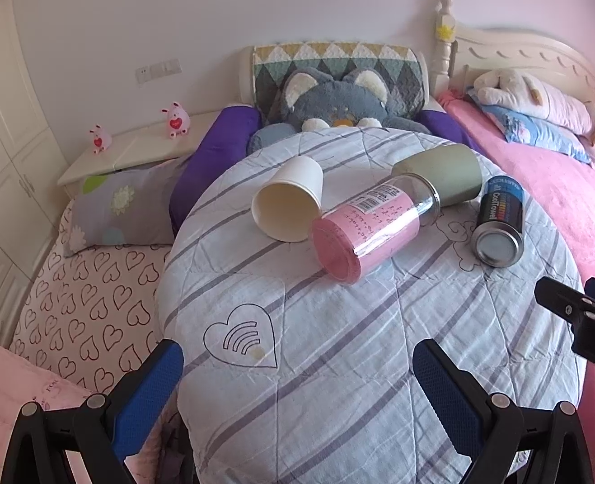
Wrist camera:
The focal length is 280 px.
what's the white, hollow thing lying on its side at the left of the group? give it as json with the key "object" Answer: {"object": "paper cup"}
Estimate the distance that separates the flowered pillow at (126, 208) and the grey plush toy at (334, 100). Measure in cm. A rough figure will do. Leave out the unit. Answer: 83
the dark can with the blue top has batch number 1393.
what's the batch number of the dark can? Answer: 1393
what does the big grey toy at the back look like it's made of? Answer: soft plush fabric
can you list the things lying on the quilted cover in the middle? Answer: paper cup, pink container, green cup, dark can
